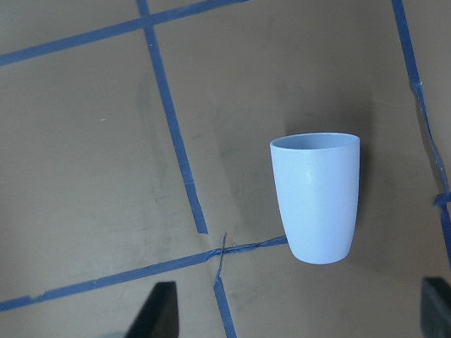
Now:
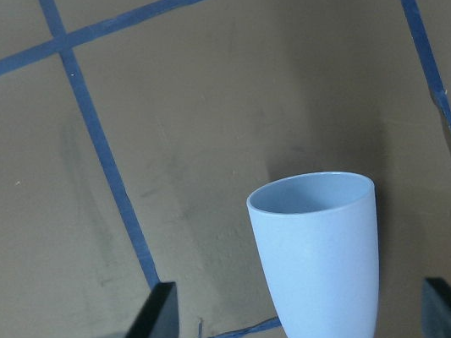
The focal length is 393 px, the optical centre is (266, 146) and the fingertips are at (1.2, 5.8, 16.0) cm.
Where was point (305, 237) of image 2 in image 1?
[308, 165]
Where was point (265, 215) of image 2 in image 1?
[282, 149]
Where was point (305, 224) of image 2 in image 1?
[310, 156]
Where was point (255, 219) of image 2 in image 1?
[275, 153]
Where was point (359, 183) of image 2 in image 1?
[349, 138]
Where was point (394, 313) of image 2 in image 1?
[368, 242]
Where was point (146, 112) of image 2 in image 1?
[202, 78]
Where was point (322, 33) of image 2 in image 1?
[335, 32]
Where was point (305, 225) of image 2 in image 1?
[310, 157]
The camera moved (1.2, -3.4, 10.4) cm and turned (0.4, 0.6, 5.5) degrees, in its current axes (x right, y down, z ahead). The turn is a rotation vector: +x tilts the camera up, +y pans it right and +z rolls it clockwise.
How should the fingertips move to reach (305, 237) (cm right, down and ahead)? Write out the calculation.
Match in image 1: (308, 165)
Lens distortion: small
With the camera's turn undone = (308, 165) rotated by (-0.4, -0.6, -5.5) degrees = (306, 164)
Disparity in y = 164 − 237 = -73 px
Pixels from centre = 164 − 146 = 18 px
Depth = (focal length × move down − pixels from centre × move ahead) / disparity = (393 × (-3.4) − 18 × 10.4) / (-73) = (-1336.2 − 187.2) / (-73) = -1523.4 / (-73) = 20.9 cm
Right of the camera = (x − centre x) × depth / focal length = (305 − 266) × 20.9 / 393 = 2.1 cm
Down from the camera = (y − centre y) × depth / focal length = (237 − 146) × 20.9 / 393 = 4.8 cm
Offset = (right, down, depth) − fingertips = (2.1, 4.8, 20.9) − (1.2, 5.8, 16.0) = (0.9, -1.0, 4.9) cm
Between the fingers? no
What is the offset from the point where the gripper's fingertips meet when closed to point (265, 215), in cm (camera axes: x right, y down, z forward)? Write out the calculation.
Match in image 1: (282, 149)
Lens distortion: small
With the camera's turn undone = (282, 149) rotated by (-0.4, -0.6, -5.5) degrees = (278, 150)
Disparity in y = 150 − 215 = -65 px
Pixels from centre = 150 − 146 = 4 px
Depth = (focal length × move down − pixels from centre × move ahead) / disparity = (393 × (-3.4) − 4 × 10.4) / (-65) = (-1336.2 − 41.6) / (-65) = -1377.8 / (-65) = 21.2 cm
Right of the camera = (x − centre x) × depth / focal length = (265 − 266) × 21.2 / 393 = -0.1 cm
Down from the camera = (y − centre y) × depth / focal length = (215 − 146) × 21.2 / 393 = 3.7 cm
Offset = (right, down, depth) − fingertips = (-0.1, 3.7, 21.2) − (1.2, 5.8, 16.0) = (-1.3, -2.1, 5.2) cm
Between the fingers? no
